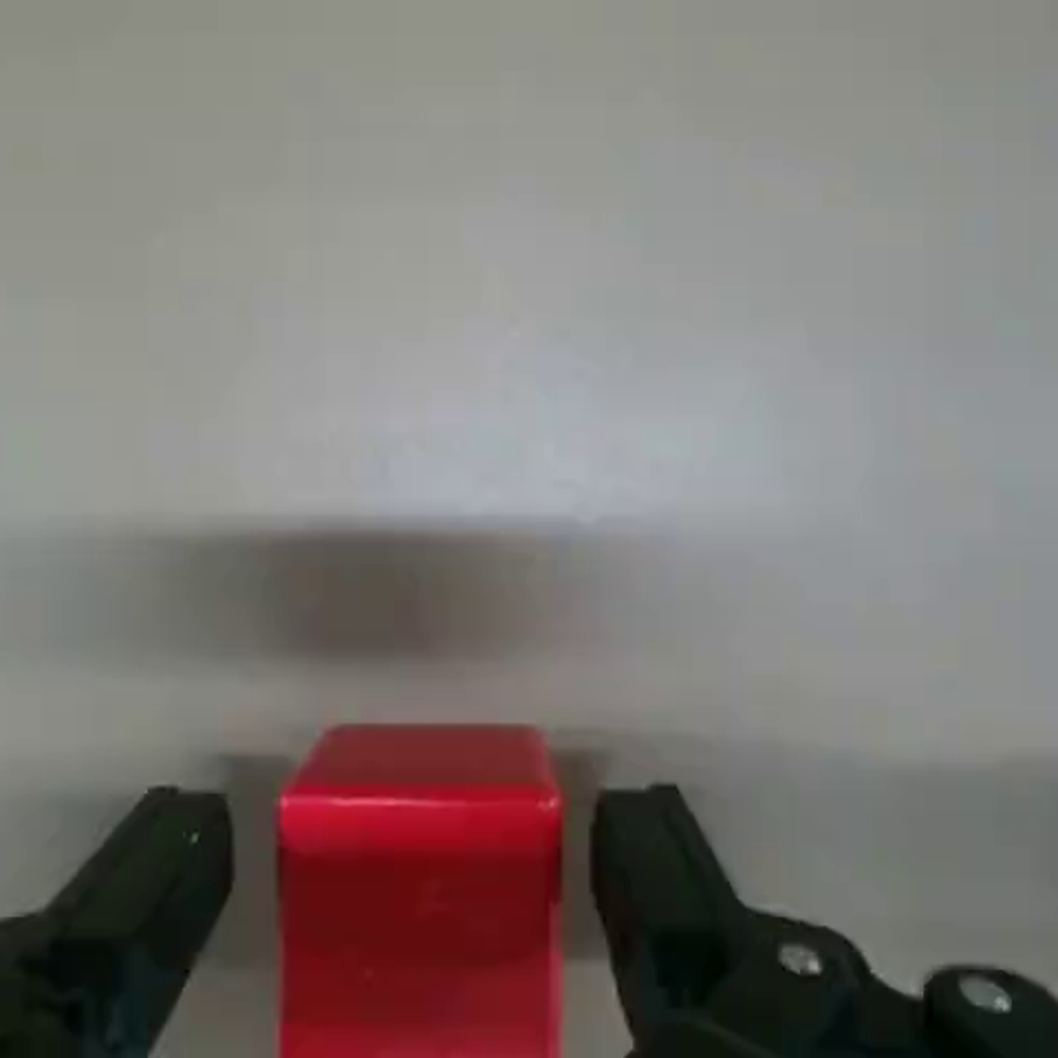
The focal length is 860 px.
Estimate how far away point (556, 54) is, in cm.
19.2
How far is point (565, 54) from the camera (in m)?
0.192
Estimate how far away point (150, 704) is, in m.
0.191
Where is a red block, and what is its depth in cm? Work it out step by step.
Pixel: (422, 891)
Opposite edges: (278, 891), (560, 891)
Size in the image = 560 − 278 = 282 px
Physical size ≈ 4.7 cm
Depth = focal length × physical size ÷ size in the image = 860 × 4.7 ÷ 282 = 14.3 cm
